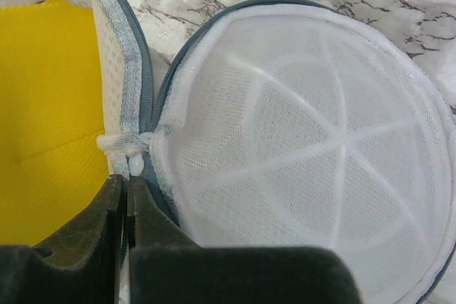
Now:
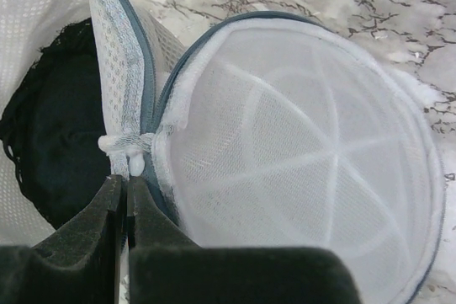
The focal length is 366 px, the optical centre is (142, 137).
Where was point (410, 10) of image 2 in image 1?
[390, 15]
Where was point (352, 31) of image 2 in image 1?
hidden
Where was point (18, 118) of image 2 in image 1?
out of view
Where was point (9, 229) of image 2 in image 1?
out of view
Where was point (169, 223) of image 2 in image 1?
on the gripper
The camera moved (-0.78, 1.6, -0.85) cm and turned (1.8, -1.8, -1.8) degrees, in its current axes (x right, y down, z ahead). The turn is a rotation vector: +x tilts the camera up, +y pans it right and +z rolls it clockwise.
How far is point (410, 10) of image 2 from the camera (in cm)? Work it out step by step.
Same point in image 1: (390, 15)
Lens distortion: too large to triangulate
Estimated depth ≈ 20.8 cm
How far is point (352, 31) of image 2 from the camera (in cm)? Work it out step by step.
Same point in image 1: hidden, so can't triangulate
Estimated depth ≈ 22.1 cm
